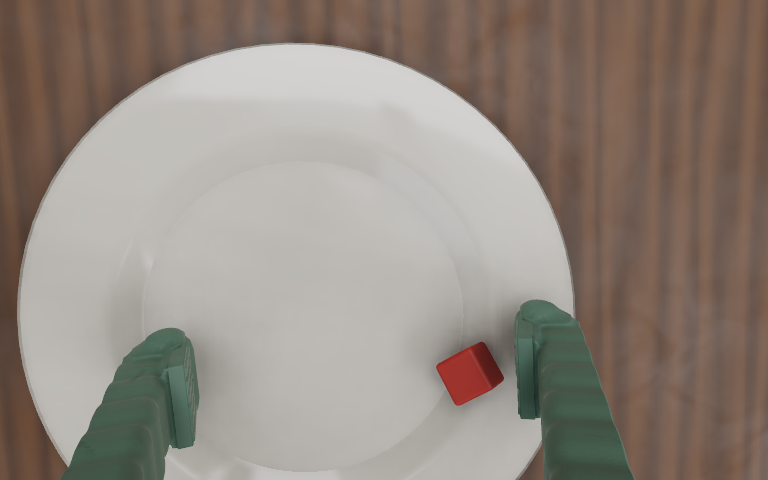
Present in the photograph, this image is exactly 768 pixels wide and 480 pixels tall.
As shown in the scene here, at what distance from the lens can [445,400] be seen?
0.25 m

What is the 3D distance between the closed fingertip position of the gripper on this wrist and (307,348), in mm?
34

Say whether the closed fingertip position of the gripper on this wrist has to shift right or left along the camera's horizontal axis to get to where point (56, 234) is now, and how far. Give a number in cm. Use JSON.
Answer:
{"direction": "left", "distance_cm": 13.7}

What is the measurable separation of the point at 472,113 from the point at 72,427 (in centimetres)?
23.9

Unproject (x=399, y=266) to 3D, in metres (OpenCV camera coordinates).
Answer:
(0.008, 0.013, 0.246)

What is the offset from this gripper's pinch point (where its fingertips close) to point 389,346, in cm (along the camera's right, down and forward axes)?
(1.5, 0.1, 2.3)

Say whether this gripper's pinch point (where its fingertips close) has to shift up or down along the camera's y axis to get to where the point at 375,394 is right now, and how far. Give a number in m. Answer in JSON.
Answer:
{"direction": "down", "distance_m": 0.025}

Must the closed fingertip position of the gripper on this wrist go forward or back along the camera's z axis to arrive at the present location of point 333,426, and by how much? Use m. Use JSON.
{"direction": "forward", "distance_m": 0.027}

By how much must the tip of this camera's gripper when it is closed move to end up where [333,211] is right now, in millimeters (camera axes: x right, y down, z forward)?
(-12, -67, 14)

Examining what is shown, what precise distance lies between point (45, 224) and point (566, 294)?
242 millimetres

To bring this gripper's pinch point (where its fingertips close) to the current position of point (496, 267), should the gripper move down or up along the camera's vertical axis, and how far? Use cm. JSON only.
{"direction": "up", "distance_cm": 4.0}

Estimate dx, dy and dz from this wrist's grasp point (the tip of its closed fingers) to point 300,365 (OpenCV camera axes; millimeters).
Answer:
(-30, 10, 23)

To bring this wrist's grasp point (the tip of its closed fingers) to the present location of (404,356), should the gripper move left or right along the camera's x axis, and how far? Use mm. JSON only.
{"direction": "right", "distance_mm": 23}

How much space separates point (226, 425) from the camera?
0.25 m

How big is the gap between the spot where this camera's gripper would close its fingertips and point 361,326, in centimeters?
2.3

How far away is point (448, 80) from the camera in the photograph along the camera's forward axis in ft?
0.79

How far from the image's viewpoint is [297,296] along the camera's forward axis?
24.6 cm

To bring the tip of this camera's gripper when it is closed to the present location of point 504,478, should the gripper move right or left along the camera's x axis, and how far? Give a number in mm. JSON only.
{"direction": "right", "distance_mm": 72}

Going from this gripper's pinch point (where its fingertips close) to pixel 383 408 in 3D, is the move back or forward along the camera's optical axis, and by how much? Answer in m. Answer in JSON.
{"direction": "forward", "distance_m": 0.026}

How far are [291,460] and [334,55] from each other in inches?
7.85
